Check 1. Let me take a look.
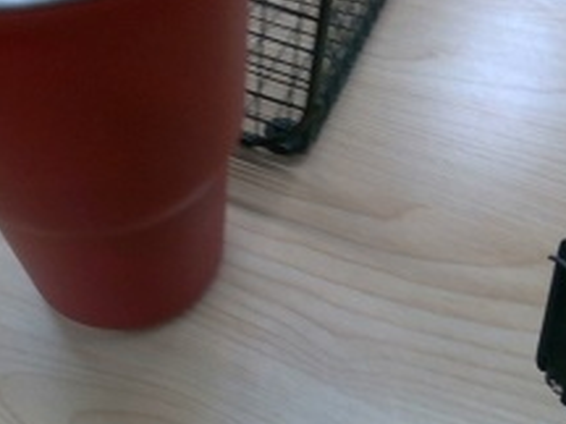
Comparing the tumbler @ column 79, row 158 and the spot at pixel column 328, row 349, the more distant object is the spot at pixel column 328, row 349.
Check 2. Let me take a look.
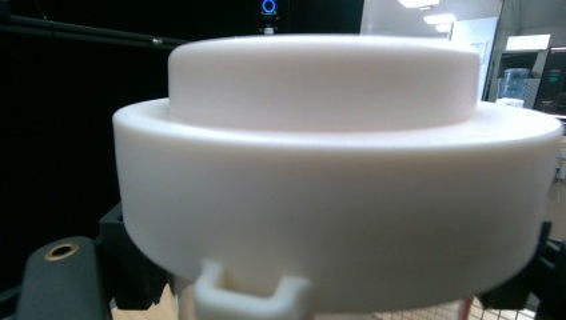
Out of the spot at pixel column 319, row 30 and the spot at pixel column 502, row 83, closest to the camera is the spot at pixel column 319, row 30.
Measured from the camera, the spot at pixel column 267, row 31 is 1317mm away.
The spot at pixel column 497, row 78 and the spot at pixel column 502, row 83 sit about 126mm from each other.
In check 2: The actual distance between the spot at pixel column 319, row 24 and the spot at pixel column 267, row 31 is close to 239mm.
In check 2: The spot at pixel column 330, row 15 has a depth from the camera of 1297mm.
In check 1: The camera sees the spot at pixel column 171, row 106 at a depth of 113mm.
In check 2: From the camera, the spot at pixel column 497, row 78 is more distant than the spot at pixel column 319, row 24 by 2899mm.
